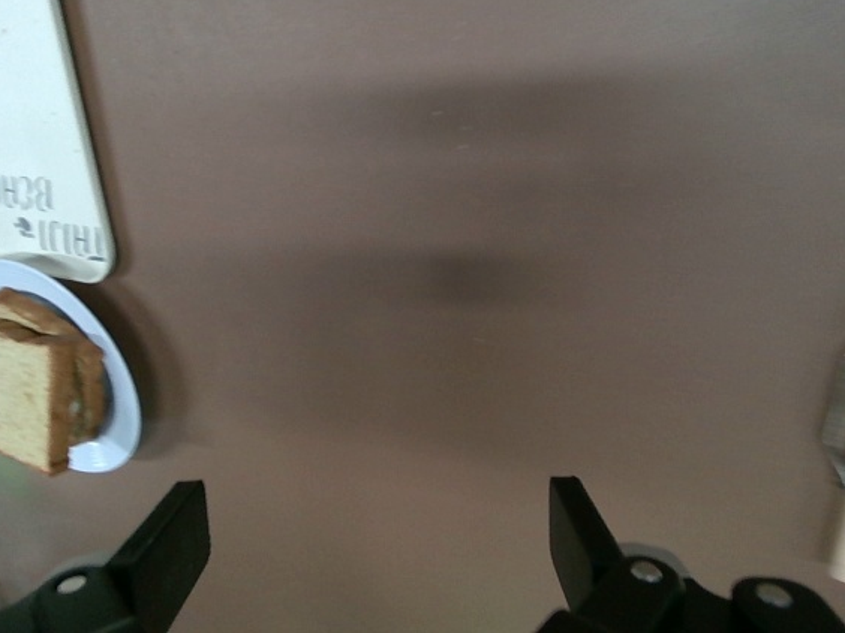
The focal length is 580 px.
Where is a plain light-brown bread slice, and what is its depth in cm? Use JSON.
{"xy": [11, 385], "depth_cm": 47.6}
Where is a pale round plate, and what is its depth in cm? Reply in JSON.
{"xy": [104, 454], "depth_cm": 53.7}
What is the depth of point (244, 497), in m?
0.54
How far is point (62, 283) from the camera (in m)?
0.52
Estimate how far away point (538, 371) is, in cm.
37.7
